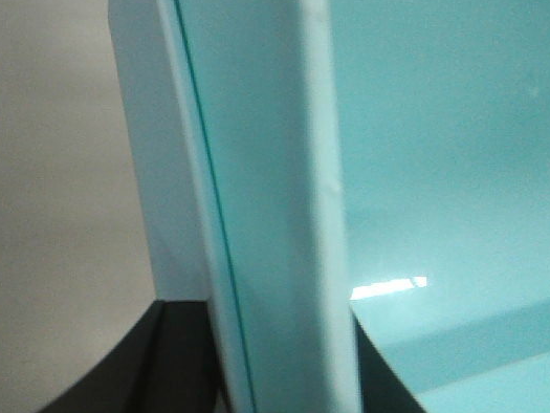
Measured from the camera, the spot at pixel (187, 353) is 84 millimeters away.
By my estimate, the spot at pixel (268, 302) is 79 millimeters from the camera.
The distance between the lens and the spot at pixel (300, 259) is 71 millimeters.
The straight-line distance between the spot at pixel (267, 175) and the spot at pixel (431, 408) is 172 millimeters.
The photo places the spot at pixel (204, 360) at a depth of 82 millimeters.
Out of the spot at pixel (431, 408) and the spot at pixel (329, 230), the one further from the camera is the spot at pixel (431, 408).
The spot at pixel (267, 175) has a depth from the camera of 77 millimeters.
